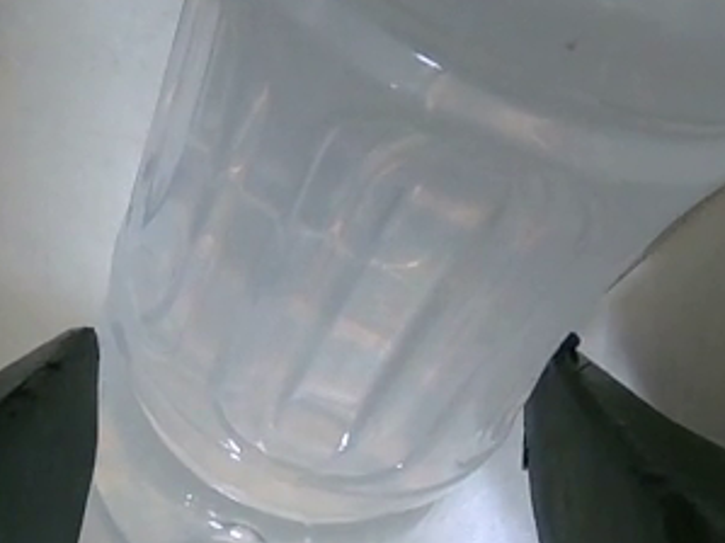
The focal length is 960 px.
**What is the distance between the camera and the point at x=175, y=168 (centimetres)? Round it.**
12 centimetres

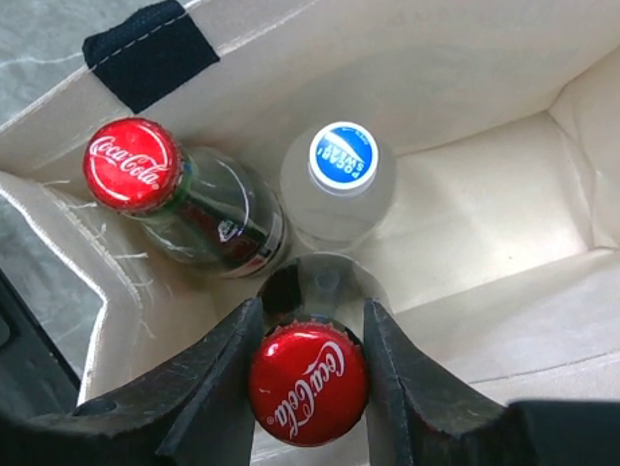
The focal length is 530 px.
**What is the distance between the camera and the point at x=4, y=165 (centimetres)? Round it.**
18 centimetres

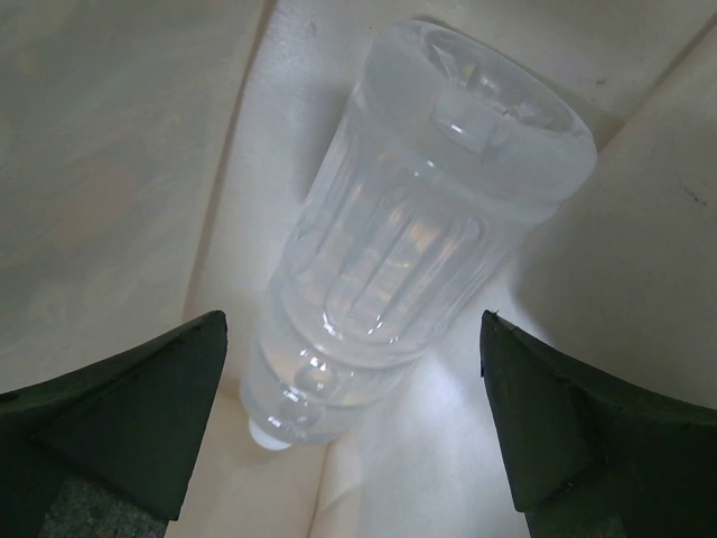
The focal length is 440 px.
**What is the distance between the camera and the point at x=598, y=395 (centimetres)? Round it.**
8 centimetres

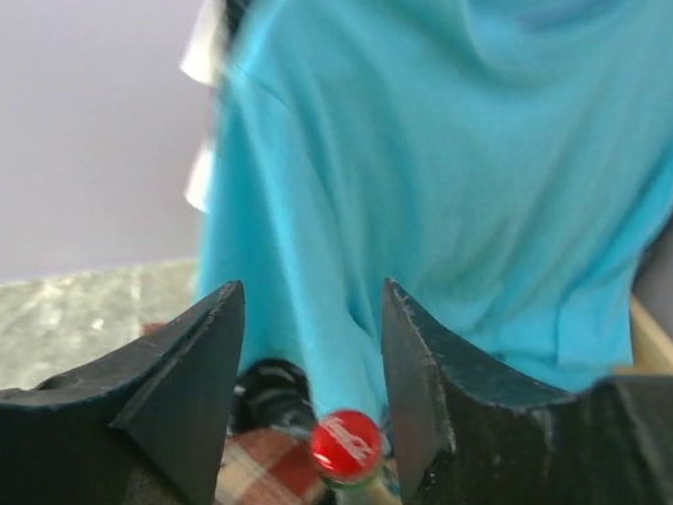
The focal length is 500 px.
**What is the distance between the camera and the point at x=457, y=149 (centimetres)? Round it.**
27 centimetres

